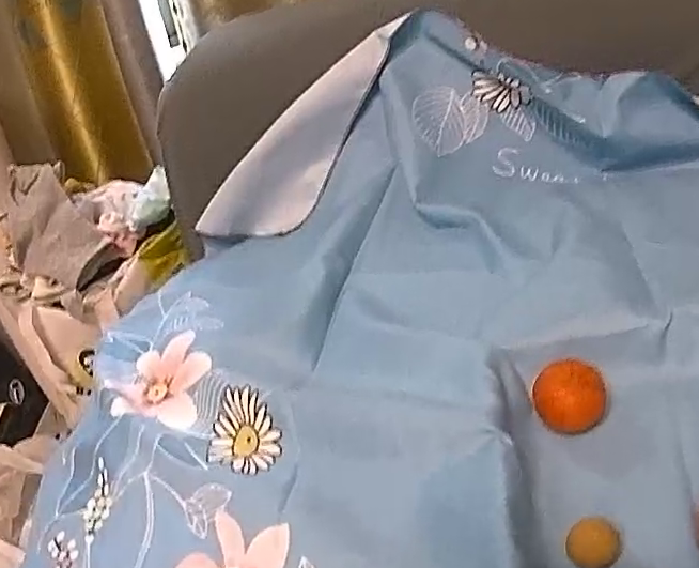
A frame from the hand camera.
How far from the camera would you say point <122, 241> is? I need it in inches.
28.8 in
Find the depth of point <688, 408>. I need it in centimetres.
33.9 cm
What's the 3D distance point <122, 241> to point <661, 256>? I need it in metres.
0.572 m
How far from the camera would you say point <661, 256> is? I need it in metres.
0.451 m
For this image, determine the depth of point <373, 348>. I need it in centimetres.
43.6 cm
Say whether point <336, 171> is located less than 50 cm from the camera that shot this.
no
